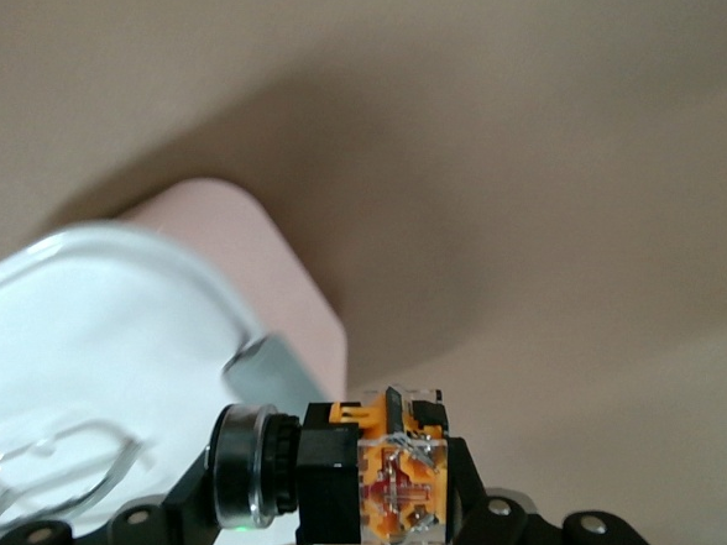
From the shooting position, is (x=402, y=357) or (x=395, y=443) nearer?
(x=395, y=443)

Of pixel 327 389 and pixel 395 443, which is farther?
pixel 327 389

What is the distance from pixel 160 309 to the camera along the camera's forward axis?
0.21m

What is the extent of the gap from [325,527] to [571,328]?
32.2 cm

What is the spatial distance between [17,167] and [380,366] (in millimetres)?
322

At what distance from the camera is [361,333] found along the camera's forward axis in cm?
40.9

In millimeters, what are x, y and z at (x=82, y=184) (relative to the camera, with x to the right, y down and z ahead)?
(-208, -65, 354)

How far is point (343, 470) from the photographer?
124 millimetres

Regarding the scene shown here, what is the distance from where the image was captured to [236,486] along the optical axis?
0.13 m

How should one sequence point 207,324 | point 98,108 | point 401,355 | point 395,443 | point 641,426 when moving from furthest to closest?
1. point 641,426
2. point 401,355
3. point 98,108
4. point 207,324
5. point 395,443

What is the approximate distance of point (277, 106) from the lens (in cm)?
31.6

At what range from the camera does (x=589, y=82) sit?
0.30 metres

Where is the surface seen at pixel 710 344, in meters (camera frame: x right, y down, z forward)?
(0.288, 0.060, 0.391)

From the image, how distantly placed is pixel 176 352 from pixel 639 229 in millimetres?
319

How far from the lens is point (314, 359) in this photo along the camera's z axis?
1.013 ft

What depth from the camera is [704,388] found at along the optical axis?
0.42 meters

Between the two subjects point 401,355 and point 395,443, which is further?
point 401,355

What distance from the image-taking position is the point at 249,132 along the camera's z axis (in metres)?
0.33

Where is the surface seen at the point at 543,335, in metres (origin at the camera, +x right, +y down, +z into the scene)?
(0.151, 0.053, 0.398)

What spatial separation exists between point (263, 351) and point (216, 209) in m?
0.11

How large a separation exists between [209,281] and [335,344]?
16.1 centimetres

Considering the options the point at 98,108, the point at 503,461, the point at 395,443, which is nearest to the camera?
the point at 395,443

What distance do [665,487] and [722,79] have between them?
1.340 ft
